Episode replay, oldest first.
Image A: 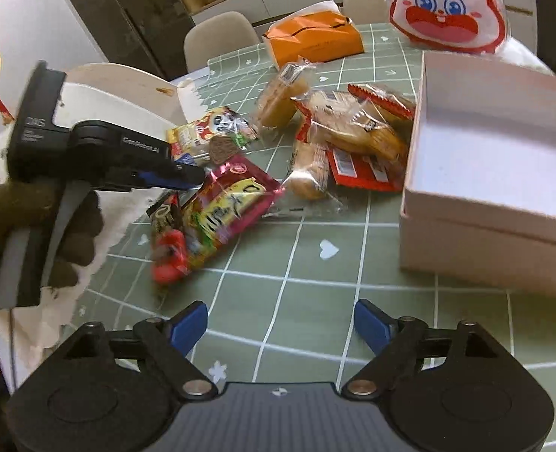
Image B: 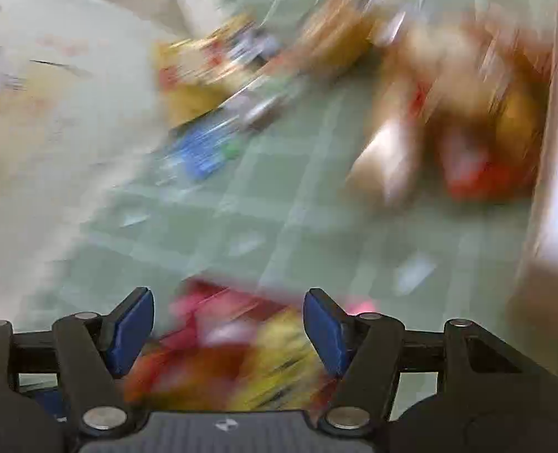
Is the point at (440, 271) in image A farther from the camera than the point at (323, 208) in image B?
no
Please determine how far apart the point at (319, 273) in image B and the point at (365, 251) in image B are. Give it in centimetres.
2.7
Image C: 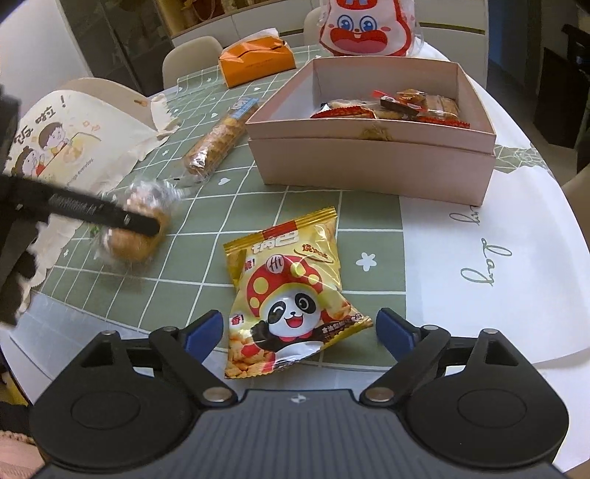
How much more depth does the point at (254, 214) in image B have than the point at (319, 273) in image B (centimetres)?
3.5
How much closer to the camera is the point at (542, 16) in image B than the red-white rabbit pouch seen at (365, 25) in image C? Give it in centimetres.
14.3
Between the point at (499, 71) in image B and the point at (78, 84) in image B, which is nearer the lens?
point at (499, 71) in image B
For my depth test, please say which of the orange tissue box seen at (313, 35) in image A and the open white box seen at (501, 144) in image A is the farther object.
orange tissue box
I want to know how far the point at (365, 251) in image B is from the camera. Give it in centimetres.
21.8
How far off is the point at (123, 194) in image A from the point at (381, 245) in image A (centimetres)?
30.2
